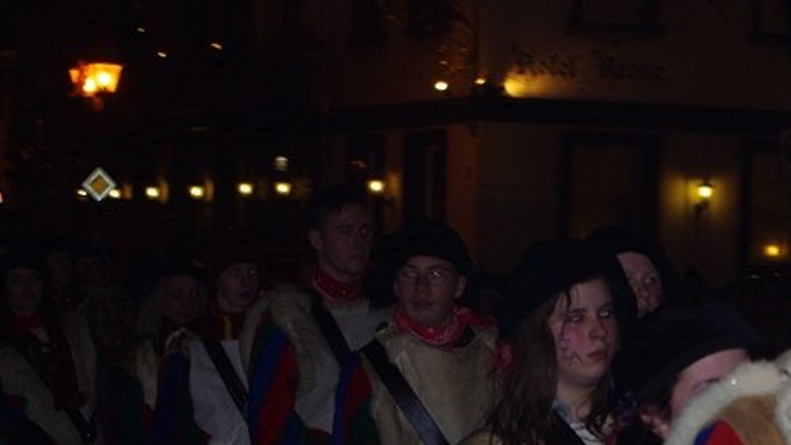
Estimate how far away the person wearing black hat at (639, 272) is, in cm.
631.2
